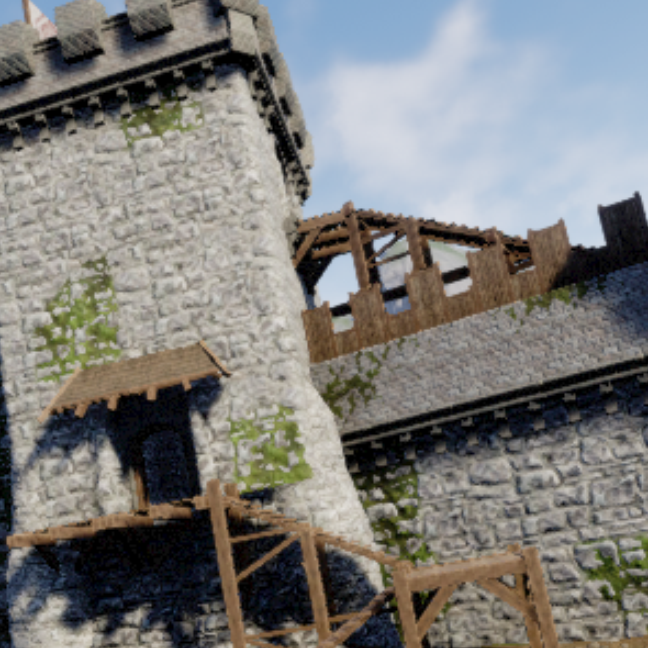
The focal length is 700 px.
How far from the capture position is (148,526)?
20734 millimetres

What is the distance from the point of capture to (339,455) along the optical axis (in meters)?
21.2

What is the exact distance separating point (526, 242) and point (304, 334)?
25.4 feet

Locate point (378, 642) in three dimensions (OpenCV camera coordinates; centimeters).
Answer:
(154, 898, 1865)

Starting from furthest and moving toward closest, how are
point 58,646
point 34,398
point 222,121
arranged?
point 222,121 > point 34,398 > point 58,646

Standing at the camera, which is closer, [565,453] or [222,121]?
[565,453]

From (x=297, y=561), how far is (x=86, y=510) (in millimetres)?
7030

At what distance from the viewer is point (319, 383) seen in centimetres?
2348

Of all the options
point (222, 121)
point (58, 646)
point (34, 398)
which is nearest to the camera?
point (58, 646)

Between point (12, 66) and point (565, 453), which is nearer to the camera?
point (565, 453)

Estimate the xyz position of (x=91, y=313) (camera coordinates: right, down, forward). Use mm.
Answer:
(-7614, -250, 23080)

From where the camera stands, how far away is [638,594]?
1863cm

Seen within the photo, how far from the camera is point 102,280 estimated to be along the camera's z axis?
23339mm

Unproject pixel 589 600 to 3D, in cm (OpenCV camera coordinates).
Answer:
(752, 785, 1907)

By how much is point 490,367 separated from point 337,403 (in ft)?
16.6

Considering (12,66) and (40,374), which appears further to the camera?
(12,66)

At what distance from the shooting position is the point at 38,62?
83.5ft

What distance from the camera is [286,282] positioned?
919 inches

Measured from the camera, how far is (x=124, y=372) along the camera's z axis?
2198 centimetres

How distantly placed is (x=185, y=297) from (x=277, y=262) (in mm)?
3127

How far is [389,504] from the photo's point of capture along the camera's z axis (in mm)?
22075

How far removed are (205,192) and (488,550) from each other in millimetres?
14357

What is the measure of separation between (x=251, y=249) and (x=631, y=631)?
51.8 ft
